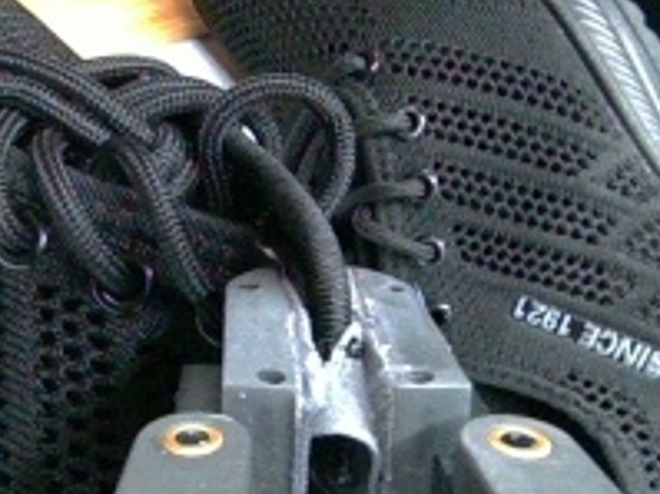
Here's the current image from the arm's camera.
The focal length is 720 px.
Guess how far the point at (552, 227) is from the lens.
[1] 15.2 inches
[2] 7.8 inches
[2]

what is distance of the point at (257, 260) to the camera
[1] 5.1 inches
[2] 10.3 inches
[1]

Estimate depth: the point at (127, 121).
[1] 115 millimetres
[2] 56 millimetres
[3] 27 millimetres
[1]

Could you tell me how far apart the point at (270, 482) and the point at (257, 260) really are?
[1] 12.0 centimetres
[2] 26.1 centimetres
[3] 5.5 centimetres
[3]

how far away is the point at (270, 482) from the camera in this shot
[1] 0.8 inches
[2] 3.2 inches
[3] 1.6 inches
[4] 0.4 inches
[2]

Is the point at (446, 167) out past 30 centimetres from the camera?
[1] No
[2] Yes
[1]

